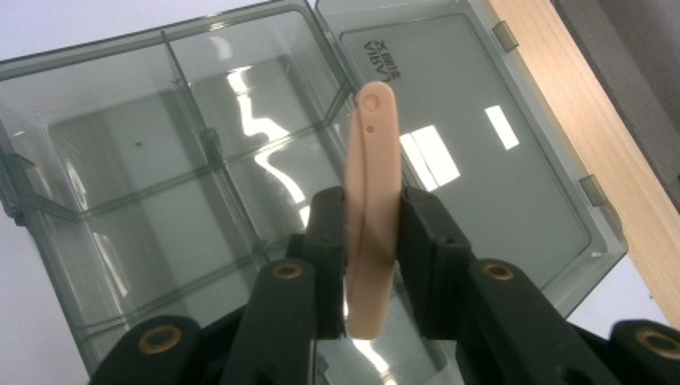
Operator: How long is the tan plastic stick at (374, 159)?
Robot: 7 centimeters
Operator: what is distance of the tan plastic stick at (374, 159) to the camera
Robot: 8 centimeters
